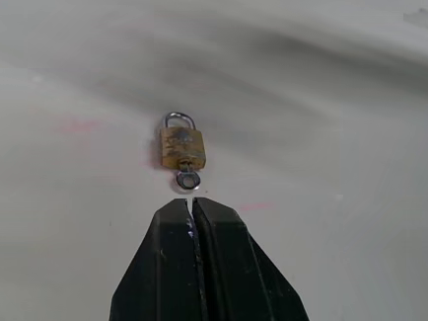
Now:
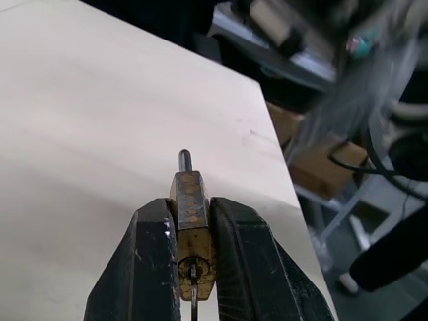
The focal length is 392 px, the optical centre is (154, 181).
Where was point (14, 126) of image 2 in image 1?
[167, 6]
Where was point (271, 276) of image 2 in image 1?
on the gripper
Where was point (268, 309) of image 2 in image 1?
on the gripper
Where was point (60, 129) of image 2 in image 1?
[208, 8]
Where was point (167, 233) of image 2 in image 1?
on the gripper
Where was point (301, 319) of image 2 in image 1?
on the gripper
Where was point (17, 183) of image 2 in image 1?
[169, 43]
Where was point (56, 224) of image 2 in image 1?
[202, 72]
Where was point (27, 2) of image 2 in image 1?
out of view
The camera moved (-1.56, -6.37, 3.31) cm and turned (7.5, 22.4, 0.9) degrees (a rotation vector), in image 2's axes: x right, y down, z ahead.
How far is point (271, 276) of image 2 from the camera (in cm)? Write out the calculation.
Match in image 1: it moves with the camera, so can't triangulate
Depth ≈ 6.6 cm
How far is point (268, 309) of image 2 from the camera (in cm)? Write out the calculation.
Match in image 1: it moves with the camera, so can't triangulate
Depth ≈ 6.0 cm
